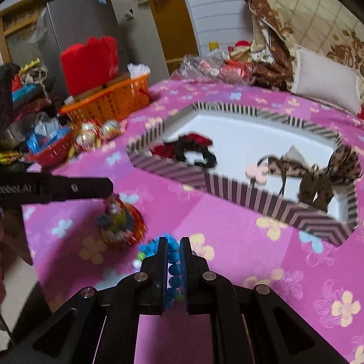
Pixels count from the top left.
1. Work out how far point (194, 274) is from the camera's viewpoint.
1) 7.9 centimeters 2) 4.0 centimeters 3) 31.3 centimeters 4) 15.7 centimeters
1
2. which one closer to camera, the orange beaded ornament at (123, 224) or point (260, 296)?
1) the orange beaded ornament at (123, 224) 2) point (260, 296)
2
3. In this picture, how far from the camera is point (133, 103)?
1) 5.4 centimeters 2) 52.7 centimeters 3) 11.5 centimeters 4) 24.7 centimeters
2
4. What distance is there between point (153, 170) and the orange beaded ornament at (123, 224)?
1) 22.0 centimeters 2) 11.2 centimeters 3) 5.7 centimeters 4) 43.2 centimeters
2
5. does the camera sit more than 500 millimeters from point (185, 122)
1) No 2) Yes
1
